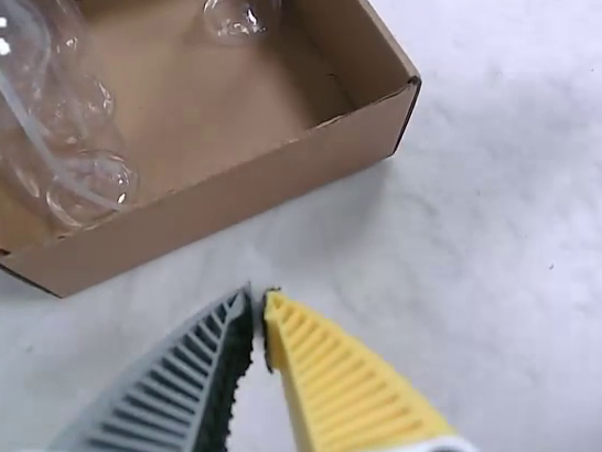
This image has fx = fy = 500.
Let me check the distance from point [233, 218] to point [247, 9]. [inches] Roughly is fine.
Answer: Looks like 5 in.
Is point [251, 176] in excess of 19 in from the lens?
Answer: No
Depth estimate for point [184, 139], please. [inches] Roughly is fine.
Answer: Depth: 10 in.
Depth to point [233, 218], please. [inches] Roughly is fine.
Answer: Looks like 9 in.
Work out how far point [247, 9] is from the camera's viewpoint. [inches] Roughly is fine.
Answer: 11 in or so.
